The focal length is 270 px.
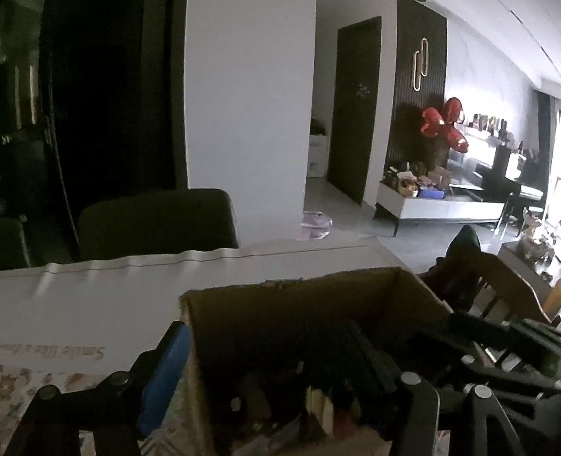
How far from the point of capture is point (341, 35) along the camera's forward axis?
8.718 ft

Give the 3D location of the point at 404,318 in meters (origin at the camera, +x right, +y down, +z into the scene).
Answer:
(0.140, 0.097, 0.265)

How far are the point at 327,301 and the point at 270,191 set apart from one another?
1146mm

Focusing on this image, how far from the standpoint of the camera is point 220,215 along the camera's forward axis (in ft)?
1.916

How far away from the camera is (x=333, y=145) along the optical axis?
3304mm

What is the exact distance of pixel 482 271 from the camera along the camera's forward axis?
0.504m

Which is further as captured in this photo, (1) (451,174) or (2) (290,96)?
(1) (451,174)

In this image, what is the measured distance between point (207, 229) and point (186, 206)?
70mm

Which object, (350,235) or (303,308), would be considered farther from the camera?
(350,235)

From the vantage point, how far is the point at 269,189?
1.365 meters

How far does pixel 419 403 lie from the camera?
5.7 centimetres

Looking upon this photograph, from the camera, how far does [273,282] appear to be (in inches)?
9.33

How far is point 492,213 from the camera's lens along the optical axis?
2.597 meters

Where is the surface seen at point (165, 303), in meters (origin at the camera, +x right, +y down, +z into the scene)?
(-0.189, 0.121, 0.401)

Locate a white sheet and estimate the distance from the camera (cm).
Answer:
(61, 305), 35.7 cm

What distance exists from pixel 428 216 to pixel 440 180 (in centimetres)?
38.5

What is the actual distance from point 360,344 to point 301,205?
138.7cm

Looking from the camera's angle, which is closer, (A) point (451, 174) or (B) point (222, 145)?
(B) point (222, 145)

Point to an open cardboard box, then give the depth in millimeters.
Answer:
(289, 300), 246 millimeters
